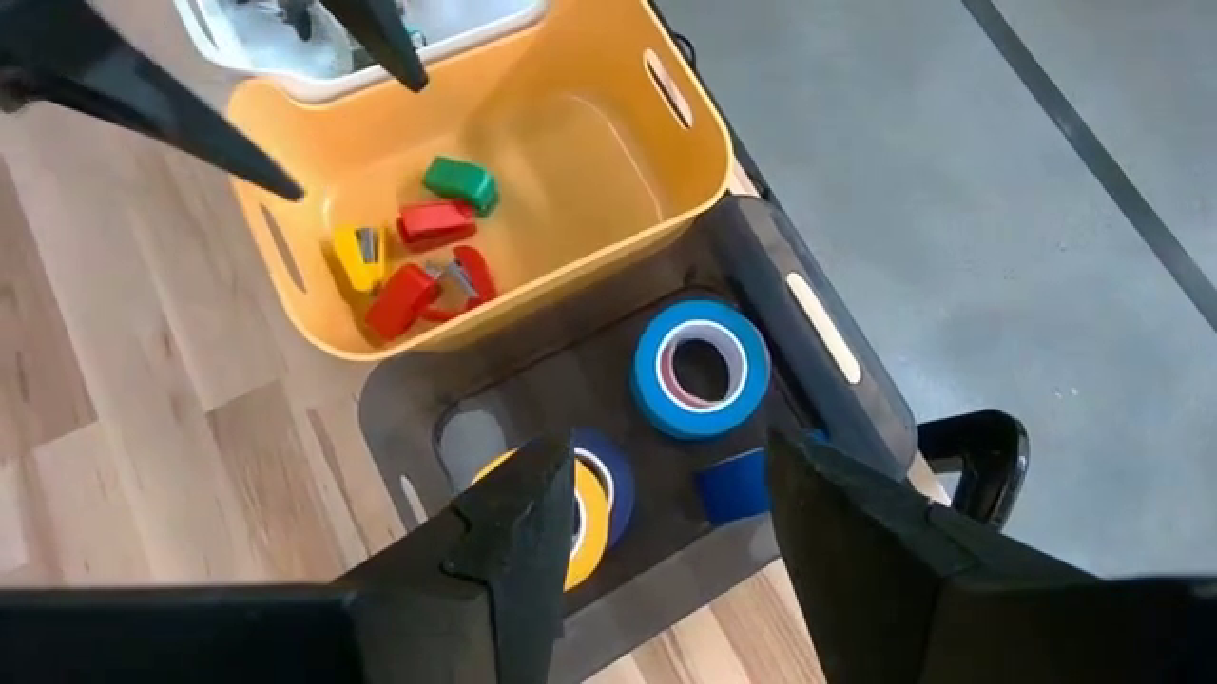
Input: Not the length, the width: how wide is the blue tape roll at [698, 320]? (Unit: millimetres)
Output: Around 61 millimetres
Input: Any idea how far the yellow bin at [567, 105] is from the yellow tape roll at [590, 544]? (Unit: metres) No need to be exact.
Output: Around 0.25 metres
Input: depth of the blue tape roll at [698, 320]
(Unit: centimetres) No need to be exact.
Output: Around 28 centimetres
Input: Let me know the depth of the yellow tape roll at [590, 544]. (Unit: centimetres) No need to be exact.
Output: Around 25 centimetres
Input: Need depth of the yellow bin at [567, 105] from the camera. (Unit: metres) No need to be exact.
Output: Around 0.36 metres
